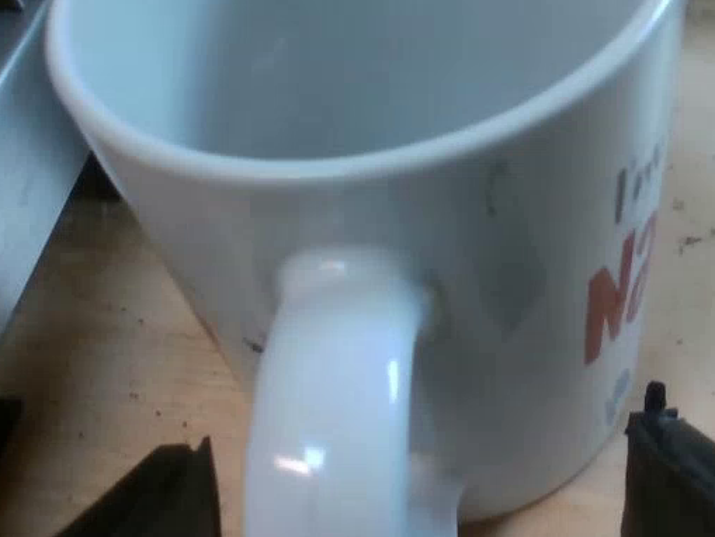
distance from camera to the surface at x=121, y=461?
~18.3 cm
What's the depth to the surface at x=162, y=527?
~9.7 cm
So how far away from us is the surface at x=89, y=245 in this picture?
~22.4 cm
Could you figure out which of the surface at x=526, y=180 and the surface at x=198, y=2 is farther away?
the surface at x=198, y=2
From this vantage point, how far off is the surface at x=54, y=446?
~18.8 cm
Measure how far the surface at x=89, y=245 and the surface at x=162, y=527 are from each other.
~13.9 cm
